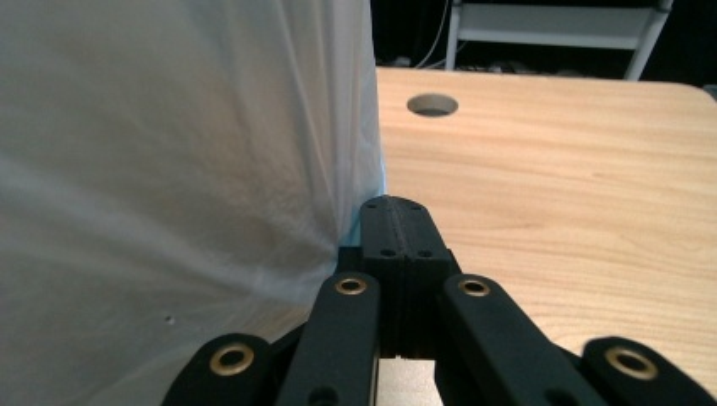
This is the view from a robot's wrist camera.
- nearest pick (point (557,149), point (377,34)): point (557,149)
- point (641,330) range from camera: 176 millimetres
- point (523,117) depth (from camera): 332 millimetres
